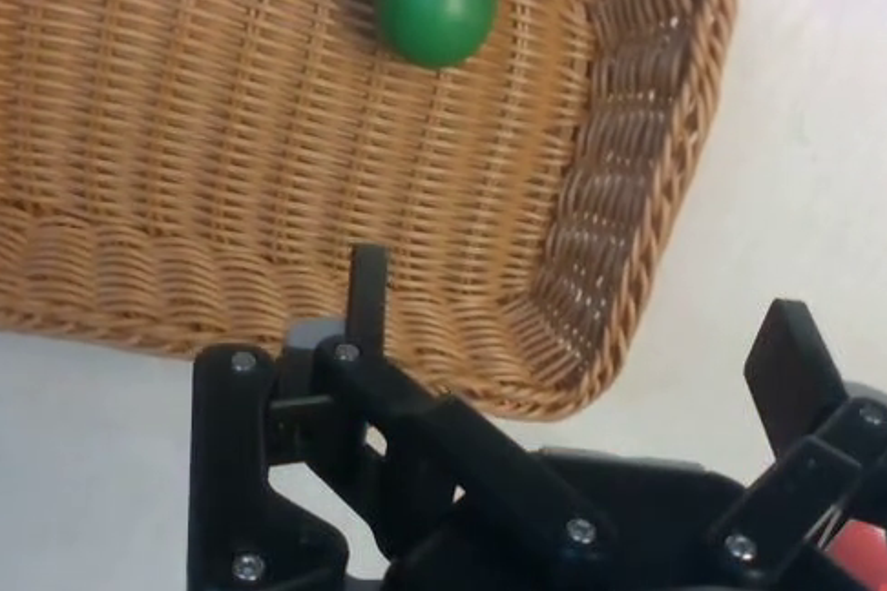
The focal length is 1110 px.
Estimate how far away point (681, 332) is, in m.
0.523
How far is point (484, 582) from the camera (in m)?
0.140
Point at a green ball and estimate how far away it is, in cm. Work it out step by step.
Pixel: (433, 31)
Edges: (380, 32), (488, 32)
Apparent span = 488 − 380 = 108 px
Physical span ≈ 3.9 cm
Depth = focal length × physical span / apparent span = 1110 × 3.9 / 108 = 40.1 cm
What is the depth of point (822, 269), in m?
0.518
